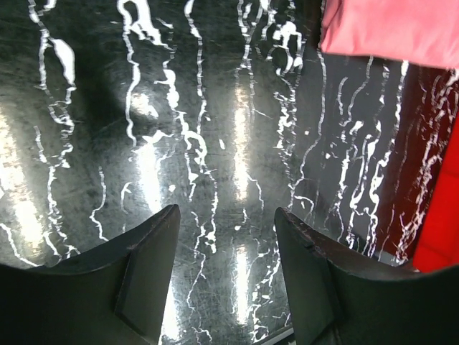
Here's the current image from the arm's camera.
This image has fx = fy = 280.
Query: Need to know: does aligning with the fabric near x=417, y=31 require a leftward move of the jaws? Format: JSON
Result: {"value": false}
Query: How far forward of the tool tip is the fabric near x=417, y=31, along the tool axis? Answer in m. Format: JSON
Result: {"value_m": 0.188}
